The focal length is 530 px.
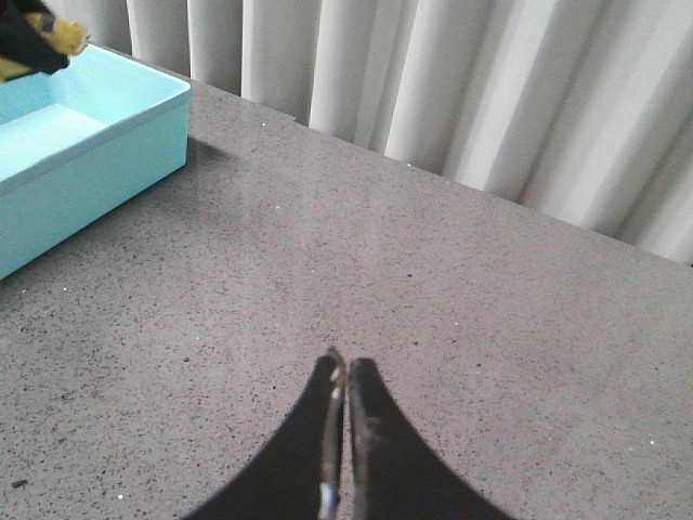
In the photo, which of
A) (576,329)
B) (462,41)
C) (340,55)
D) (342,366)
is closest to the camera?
(342,366)

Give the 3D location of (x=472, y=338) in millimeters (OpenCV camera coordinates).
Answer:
(117, 86, 508)

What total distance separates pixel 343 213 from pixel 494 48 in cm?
25.8

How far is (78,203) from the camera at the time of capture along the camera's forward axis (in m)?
0.516

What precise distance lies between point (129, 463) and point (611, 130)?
22.78 inches

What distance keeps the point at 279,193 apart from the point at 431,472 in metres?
0.583

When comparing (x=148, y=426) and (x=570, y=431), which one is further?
(x=570, y=431)

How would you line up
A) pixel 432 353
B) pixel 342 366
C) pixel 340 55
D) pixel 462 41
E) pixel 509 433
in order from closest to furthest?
pixel 342 366 → pixel 509 433 → pixel 432 353 → pixel 462 41 → pixel 340 55

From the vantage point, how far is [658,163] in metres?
0.619

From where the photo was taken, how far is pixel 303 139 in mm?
739

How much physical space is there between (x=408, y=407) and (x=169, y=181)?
0.381 m

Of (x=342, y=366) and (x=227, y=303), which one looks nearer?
(x=342, y=366)

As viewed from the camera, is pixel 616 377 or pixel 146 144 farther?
pixel 146 144

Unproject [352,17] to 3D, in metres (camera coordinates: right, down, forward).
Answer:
(0.002, -0.282, 0.652)

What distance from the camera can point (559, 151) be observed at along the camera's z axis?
2.167ft

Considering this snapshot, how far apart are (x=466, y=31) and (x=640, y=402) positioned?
42.8 centimetres

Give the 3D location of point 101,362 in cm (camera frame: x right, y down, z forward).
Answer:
(-20.2, 9.2, 43.2)

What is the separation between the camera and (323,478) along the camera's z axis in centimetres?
6.9

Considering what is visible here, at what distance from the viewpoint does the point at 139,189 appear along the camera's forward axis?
590mm

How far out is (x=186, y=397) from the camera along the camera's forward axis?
0.420 meters

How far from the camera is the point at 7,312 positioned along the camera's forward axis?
0.456m

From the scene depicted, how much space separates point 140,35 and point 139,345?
558 millimetres

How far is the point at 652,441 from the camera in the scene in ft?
1.469
